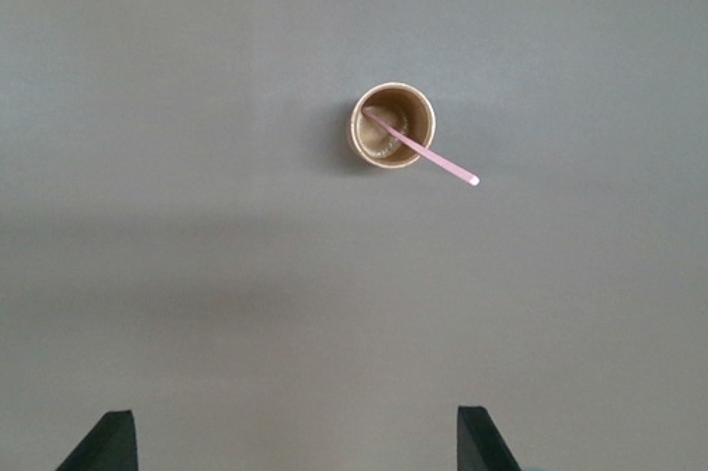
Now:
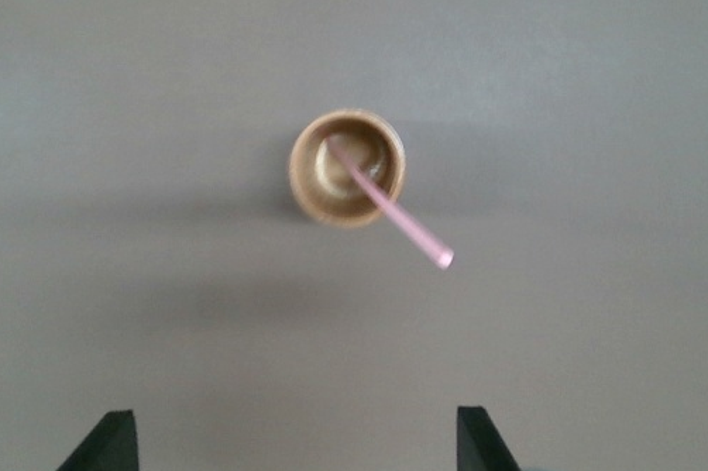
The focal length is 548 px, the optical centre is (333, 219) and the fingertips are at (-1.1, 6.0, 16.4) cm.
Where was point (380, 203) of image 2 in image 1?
[418, 150]
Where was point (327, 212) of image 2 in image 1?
[374, 160]
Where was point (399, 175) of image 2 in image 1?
[431, 133]
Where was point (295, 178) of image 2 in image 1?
[353, 131]
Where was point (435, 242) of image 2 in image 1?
[465, 175]
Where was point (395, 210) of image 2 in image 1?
[432, 154]
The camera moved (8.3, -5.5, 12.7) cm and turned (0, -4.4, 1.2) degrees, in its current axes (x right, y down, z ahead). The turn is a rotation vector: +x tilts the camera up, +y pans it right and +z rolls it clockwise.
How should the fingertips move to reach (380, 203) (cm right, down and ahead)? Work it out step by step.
In image 1: (418, 150)
Lens distortion: small
Corrected for the turn = (418, 150) rotated by (0, 4.4, -1.2) degrees = (460, 147)
Shift in x = 460 - 380 = 80 px
Pixels from centre = 460 - 333 = 127 px
Depth = (focal length * move right - pixels from centre * move ahead) / shift = (548 * 8.3 - 127 * 12.7) / 80 = (4548.4 - 1612.9) / 80 = 2935.5 / 80 = 36.7 cm
Right of the camera = (x - centre x) * depth / focal length = (380 - 333) * 36.7 / 548 = 3.1 cm
Down from the camera = (y - centre y) * depth / focal length = (203 - 219) * 36.7 / 548 = -1.1 cm
Offset = (right, down, depth) - fingertips = (3.1, -1.1, 36.7) - (-1.1, 6.0, 16.4) = (4.2, -7.1, 20.3) cm
Would closing now pinch that exact spot? no
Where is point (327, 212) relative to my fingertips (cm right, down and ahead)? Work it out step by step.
In image 1: (374, 160)
Lens distortion: small
Corrected for the turn = (374, 160) rotated by (0, 4.4, -1.2) degrees = (415, 158)
Shift in x = 415 - 327 = 88 px
Pixels from centre = 415 - 333 = 82 px
Depth = (focal length * move right - pixels from centre * move ahead) / shift = (548 * 8.3 - 82 * 12.7) / 88 = (4548.4 - 1041.4) / 88 = 3507 / 88 = 39.9 cm
Right of the camera = (x - centre x) * depth / focal length = (327 - 333) * 39.9 / 548 = -0.4 cm
Down from the camera = (y - centre y) * depth / focal length = (212 - 219) * 39.9 / 548 = -0.5 cm
Offset = (right, down, depth) - fingertips = (-0.4, -0.5, 39.9) - (-1.1, 6.0, 16.4) = (0.7, -6.5, 23.5) cm
Would closing now pinch that exact spot? no
